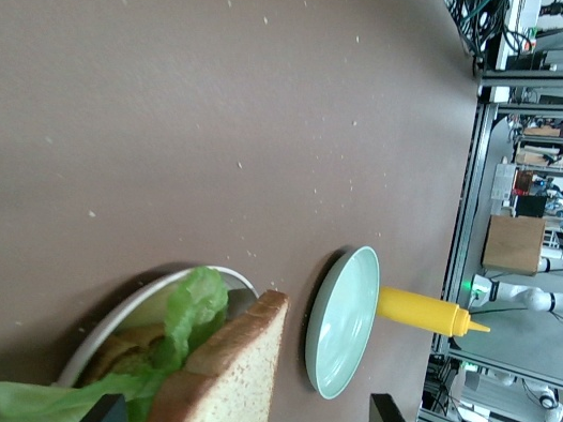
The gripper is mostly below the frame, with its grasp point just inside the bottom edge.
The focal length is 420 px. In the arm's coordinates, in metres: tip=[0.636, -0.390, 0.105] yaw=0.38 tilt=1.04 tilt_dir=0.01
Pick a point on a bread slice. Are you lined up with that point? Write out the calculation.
Bread slice: pixel (211, 407)
Where the gripper would land, going straight down: (100, 333)
Offset right in the image ≈ 0.016 m
Offset up in the image ≈ -0.035 m
Image right, in the arm's axes = (cos(yaw), sin(yaw)) = (cos(0.38), sin(0.38)) = (0.929, 0.371)
Image up, in the arm's axes = (-sin(yaw), cos(yaw)) = (-0.371, 0.929)
Move = offset right × image right + offset up × image up = 0.016 × (0.929, 0.371) + (-0.035) × (-0.371, 0.929) = (0.028, -0.027) m
Goal = tip + move = (0.636, -0.390) + (0.028, -0.027) = (0.664, -0.417) m
Distance to move = √(0.028² + (-0.027)²) = 0.039 m
Lined up (within 0.02 m)? 0.039 ≥ 0.02, so no
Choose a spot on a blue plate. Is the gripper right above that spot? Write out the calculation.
Blue plate: pixel (341, 316)
Where the gripper would land, going straight down: (100, 333)
Offset right in the image ≈ 0.355 m
Offset up in the image ≈ -0.192 m, after correcting for the viewing angle (in raw pixels, the point is above the landing spot)
Image right, in the arm's axes = (cos(yaw), sin(yaw)) = (cos(0.38), sin(0.38)) = (0.929, 0.371)
Image up, in the arm's axes = (-sin(yaw), cos(yaw)) = (-0.371, 0.929)
Move = offset right × image right + offset up × image up = 0.355 × (0.929, 0.371) + (-0.192) × (-0.371, 0.929) = (0.401, -0.047) m
Goal = tip + move = (0.636, -0.390) + (0.401, -0.047) = (1.037, -0.437) m
Distance to move = √(0.401² + (-0.047)²) = 0.404 m
Lined up (within 0.02 m)? 0.404 ≥ 0.02, so no
